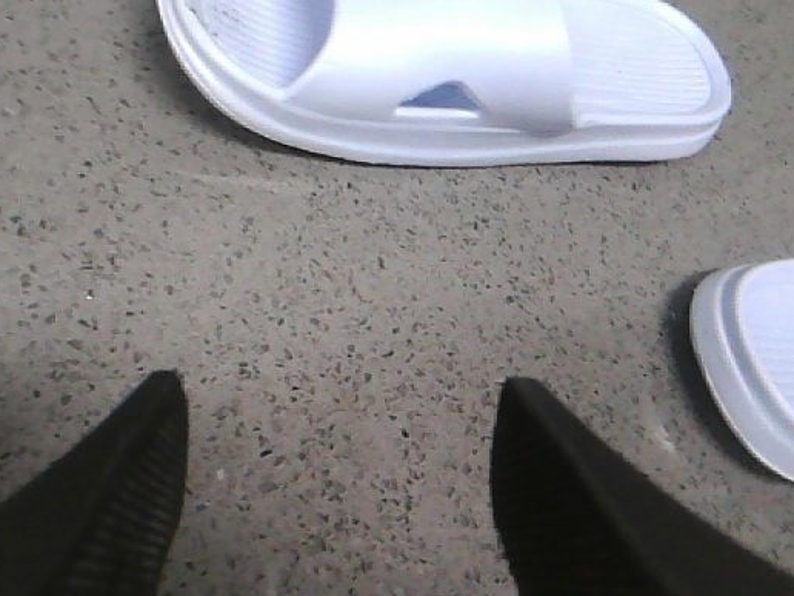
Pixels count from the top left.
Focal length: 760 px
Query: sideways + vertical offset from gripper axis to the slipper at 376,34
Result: 10mm to the right; 43mm up.
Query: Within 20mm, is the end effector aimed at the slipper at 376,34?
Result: No.
